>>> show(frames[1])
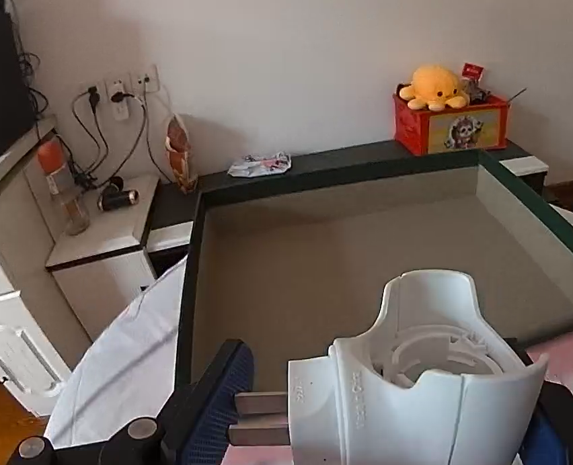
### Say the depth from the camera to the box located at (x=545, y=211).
Roughly 28.4 cm.

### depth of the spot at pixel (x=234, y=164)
Roughly 131.7 cm.

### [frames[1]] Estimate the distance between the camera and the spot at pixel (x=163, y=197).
Roughly 123.9 cm.

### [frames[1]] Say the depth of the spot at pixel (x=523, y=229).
Roughly 32.0 cm.

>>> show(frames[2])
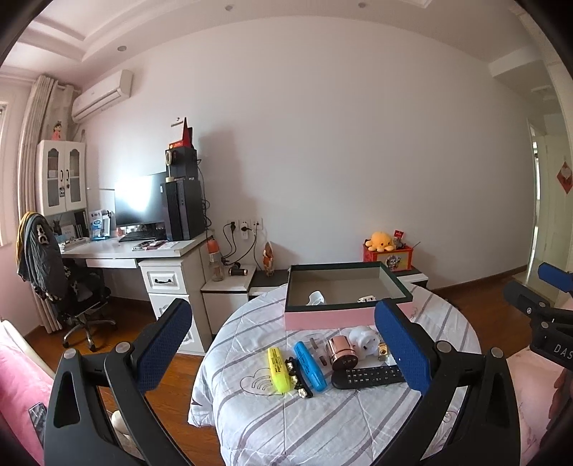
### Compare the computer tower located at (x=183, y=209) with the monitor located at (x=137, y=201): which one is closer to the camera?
The computer tower.

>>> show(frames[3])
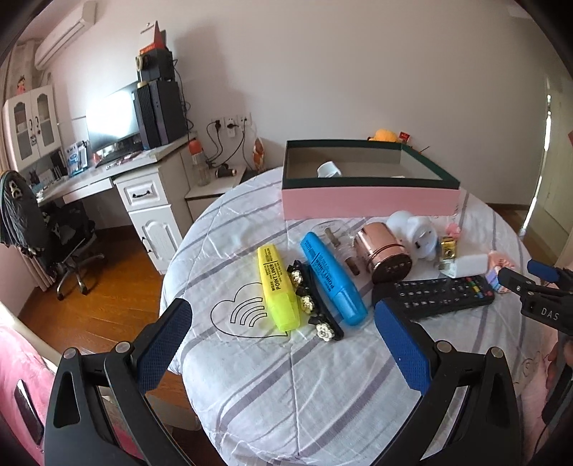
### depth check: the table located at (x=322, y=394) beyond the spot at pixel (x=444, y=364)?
Yep.

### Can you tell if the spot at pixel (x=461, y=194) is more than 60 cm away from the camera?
Nope.

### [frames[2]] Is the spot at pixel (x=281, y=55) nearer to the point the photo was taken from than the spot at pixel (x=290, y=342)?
Nope.

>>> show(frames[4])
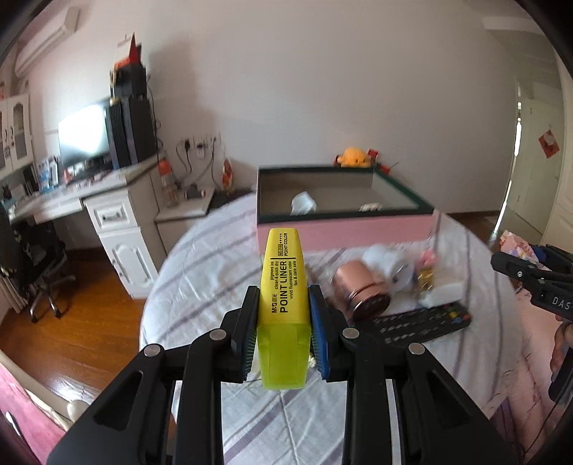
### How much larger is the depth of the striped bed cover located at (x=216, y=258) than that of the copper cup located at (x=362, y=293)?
Roughly 10.5 cm.

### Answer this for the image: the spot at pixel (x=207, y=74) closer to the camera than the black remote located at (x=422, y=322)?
Nope.

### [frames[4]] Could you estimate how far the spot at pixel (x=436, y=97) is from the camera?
Roughly 118.8 cm.

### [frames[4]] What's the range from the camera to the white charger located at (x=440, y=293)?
Roughly 18.5 cm.

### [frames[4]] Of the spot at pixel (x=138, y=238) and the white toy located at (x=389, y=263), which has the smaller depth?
The white toy located at (x=389, y=263).

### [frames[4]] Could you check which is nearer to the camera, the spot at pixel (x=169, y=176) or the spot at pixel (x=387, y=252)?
The spot at pixel (x=387, y=252).

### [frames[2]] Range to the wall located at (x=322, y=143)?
Roughly 143.4 cm.

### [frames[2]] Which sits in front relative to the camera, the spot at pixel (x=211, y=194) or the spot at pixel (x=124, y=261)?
The spot at pixel (x=124, y=261).

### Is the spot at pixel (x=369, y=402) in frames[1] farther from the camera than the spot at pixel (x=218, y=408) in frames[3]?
Nope.

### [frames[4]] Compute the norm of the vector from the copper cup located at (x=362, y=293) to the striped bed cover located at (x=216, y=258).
Roughly 19.6 cm.

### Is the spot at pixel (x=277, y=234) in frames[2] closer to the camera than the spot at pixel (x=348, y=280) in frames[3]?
Nope.

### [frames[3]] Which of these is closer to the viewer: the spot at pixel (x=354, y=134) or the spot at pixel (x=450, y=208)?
The spot at pixel (x=450, y=208).

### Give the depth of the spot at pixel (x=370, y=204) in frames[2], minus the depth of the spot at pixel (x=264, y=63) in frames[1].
32.4 cm.

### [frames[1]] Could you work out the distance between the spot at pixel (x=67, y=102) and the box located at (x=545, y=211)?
Roughly 130.5 cm.

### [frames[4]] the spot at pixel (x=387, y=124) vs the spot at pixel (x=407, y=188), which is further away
The spot at pixel (x=387, y=124).

